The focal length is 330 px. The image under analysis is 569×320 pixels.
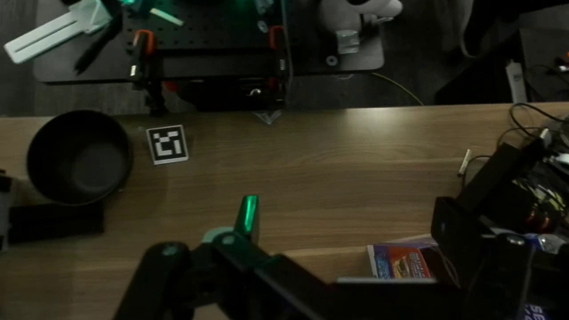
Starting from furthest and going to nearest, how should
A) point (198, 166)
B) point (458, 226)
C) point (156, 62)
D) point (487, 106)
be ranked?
point (487, 106), point (198, 166), point (156, 62), point (458, 226)

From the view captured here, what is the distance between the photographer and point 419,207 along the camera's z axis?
0.660 m

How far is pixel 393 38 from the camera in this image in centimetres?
152.1

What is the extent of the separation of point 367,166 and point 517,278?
59.1cm

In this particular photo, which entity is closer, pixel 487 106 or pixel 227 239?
pixel 227 239

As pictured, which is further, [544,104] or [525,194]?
[544,104]

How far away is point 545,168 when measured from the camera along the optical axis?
2.151 feet

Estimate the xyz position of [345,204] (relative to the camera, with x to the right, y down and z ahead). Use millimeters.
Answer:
(119, 85, 650)

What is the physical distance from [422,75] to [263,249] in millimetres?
1230

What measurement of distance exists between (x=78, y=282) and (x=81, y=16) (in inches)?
18.39

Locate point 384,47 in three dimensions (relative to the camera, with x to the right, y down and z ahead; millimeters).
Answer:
(454, -530, 1510)

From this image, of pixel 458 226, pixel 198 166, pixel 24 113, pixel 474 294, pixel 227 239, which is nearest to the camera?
pixel 474 294

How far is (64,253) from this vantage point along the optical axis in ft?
1.952

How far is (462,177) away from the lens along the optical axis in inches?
26.77

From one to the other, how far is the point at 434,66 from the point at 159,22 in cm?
132.4

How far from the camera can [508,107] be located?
721 millimetres

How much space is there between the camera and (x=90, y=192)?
0.608m

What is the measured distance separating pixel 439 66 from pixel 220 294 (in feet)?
5.399

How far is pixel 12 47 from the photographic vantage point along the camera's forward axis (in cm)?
54.1

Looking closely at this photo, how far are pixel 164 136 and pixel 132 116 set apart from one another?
0.089 m

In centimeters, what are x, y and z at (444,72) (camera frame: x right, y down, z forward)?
(73.0, -41.3, 150.3)

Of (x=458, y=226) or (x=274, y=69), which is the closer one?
(x=458, y=226)

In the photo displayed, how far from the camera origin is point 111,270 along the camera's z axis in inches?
23.42
